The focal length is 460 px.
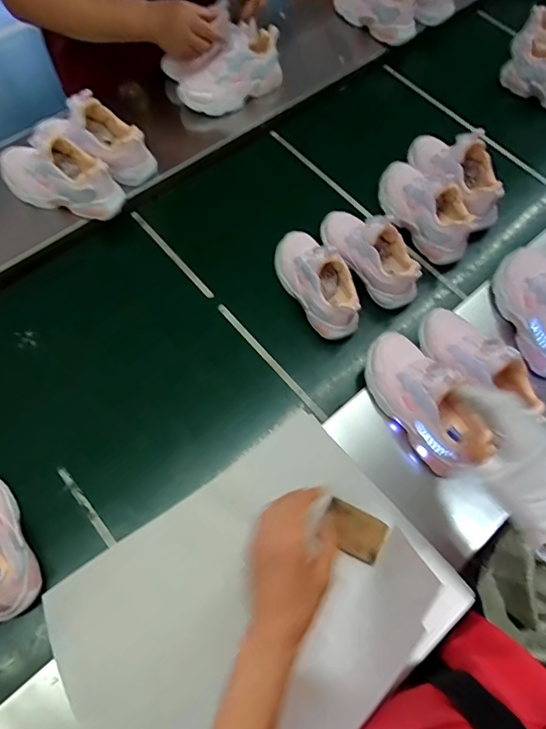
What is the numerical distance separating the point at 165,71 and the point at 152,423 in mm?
657

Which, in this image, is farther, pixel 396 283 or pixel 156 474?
pixel 396 283

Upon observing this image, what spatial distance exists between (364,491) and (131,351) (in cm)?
37.6

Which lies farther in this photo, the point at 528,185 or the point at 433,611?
the point at 528,185

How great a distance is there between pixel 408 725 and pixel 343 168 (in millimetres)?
819

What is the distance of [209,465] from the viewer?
62.8 centimetres

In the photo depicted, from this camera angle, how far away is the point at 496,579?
0.72 meters

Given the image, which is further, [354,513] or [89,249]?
[89,249]

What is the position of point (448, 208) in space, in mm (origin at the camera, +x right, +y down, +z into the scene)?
(285, -254, 747)

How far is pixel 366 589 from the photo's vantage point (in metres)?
0.52

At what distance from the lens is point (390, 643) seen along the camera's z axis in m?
0.49

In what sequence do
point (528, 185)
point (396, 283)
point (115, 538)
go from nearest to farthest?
point (115, 538) → point (396, 283) → point (528, 185)

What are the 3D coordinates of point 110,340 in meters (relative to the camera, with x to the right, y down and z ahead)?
(-0.238, -0.035, 0.672)

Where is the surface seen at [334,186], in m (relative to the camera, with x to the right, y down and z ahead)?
(0.111, -0.323, 0.832)

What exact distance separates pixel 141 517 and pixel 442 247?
609 millimetres

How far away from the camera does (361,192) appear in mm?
821

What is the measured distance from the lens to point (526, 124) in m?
1.04

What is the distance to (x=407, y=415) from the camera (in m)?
0.58

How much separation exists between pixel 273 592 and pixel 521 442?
0.26 meters

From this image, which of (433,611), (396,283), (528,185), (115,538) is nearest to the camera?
(433,611)

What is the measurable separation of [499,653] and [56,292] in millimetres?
737

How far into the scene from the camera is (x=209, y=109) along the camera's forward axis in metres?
0.83

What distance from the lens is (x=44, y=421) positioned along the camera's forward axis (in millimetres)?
629
